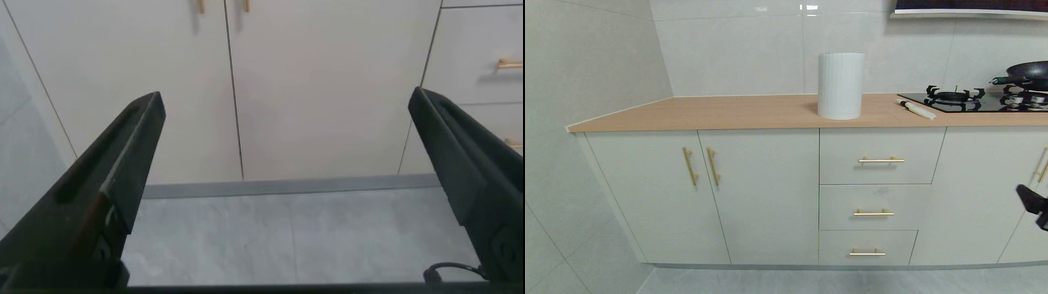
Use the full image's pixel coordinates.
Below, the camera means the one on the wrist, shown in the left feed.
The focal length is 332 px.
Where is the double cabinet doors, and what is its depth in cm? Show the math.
Pixel: (214, 52)
Edge pixels: (30, 56), (427, 56)
Span in the image = 427 - 30 = 397 px
Real span ≈ 80.0 cm
Distance from the camera = focal length · real span / span in the image = 332 · 80.0 / 397 = 66.9 cm
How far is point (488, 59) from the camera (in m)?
0.687
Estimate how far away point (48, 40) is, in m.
0.631
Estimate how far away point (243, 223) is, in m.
0.938
